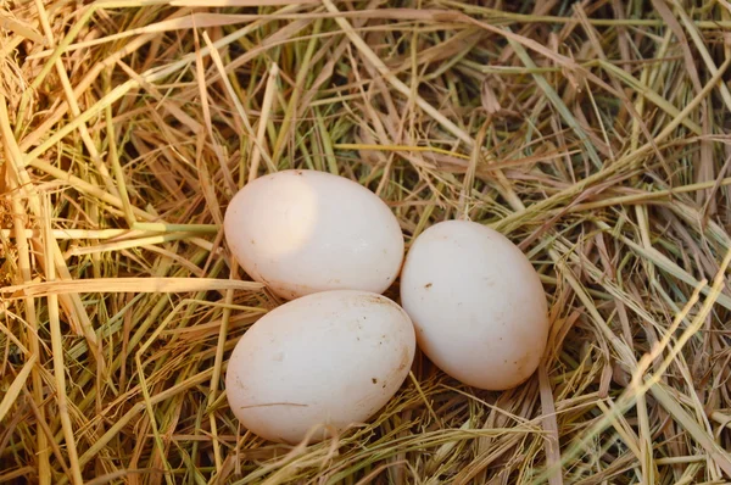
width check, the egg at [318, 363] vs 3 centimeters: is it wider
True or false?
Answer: true
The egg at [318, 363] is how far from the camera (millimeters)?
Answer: Depth: 337 millimeters.
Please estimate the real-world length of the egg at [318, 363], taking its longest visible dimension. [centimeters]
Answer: Around 6.1 centimeters long.
